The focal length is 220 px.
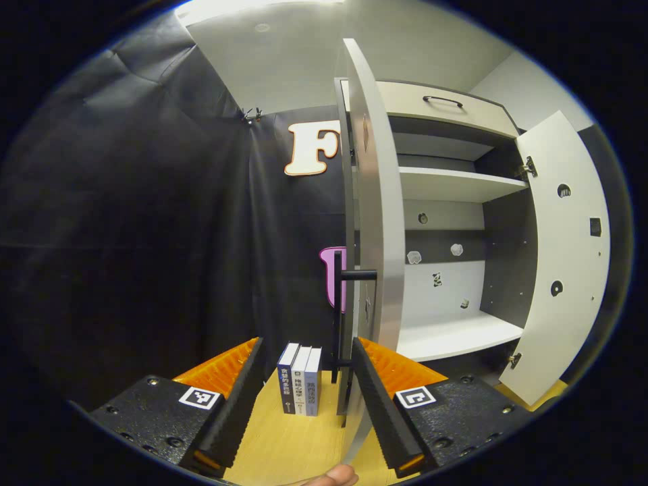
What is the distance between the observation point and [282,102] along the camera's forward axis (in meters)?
0.893

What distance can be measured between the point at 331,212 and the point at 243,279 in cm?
45.0

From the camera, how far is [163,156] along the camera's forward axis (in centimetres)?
33.2

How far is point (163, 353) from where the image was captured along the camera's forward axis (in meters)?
0.331

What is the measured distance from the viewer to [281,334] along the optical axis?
32.87 inches

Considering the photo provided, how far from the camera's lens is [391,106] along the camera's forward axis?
14.86 inches

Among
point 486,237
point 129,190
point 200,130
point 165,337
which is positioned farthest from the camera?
point 486,237

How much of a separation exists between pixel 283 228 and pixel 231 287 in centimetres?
33.1

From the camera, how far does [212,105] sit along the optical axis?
0.480m

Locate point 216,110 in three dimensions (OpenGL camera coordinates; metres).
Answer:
(-0.337, 0.494, -0.510)

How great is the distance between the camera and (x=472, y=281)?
63.0 cm

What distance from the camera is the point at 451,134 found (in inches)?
17.29

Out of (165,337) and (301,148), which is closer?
(165,337)

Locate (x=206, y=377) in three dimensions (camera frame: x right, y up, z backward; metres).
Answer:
(-0.055, -0.074, -0.073)

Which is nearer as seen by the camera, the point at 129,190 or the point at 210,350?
the point at 129,190

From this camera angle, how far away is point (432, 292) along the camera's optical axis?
2.146 ft

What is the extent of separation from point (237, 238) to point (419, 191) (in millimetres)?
640

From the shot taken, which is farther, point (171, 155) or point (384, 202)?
point (171, 155)

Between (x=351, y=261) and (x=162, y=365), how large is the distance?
1.659 ft

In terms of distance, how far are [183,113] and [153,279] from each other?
45.7 cm

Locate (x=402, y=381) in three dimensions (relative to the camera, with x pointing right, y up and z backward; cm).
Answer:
(3.9, -7.4, -7.9)

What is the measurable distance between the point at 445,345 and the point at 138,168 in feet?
2.623

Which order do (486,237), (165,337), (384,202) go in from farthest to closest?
(486,237)
(165,337)
(384,202)
